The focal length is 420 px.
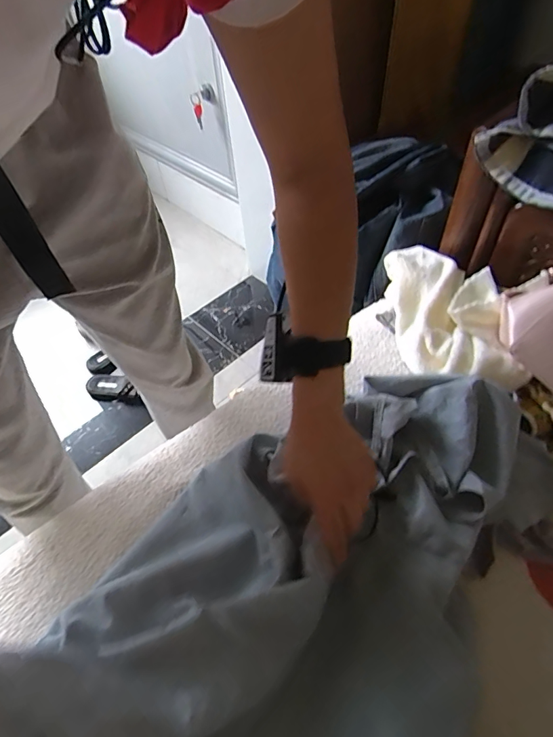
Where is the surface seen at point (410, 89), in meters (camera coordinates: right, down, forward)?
(0.424, -0.886, 1.345)

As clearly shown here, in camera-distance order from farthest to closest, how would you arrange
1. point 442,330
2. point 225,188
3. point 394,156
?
1. point 225,188
2. point 394,156
3. point 442,330

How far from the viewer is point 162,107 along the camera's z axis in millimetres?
1349

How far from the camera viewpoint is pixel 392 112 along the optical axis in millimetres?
1424

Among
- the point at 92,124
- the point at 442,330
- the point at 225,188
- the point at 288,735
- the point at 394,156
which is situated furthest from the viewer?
the point at 225,188

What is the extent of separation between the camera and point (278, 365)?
41.9 cm

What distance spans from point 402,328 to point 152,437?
2.420 ft

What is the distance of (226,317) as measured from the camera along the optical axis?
4.556ft

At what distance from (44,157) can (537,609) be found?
0.672 meters

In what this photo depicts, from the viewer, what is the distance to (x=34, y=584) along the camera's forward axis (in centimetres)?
47.5

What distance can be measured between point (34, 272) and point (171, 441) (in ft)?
0.905

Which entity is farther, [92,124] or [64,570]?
[64,570]

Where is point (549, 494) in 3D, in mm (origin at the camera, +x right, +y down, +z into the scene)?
(321, 148, 498)

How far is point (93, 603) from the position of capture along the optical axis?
1.339 ft

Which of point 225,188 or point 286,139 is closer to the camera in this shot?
point 286,139

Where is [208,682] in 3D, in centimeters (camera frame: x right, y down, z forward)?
(-5.4, 25.0, 33.7)

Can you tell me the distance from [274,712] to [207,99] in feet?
4.820

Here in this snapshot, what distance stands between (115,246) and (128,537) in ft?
1.121

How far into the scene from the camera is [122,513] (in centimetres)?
52.1

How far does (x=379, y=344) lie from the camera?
0.677m

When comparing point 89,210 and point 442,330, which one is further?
point 442,330

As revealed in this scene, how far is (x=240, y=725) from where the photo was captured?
32.3cm

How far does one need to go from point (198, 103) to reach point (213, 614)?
4.616ft
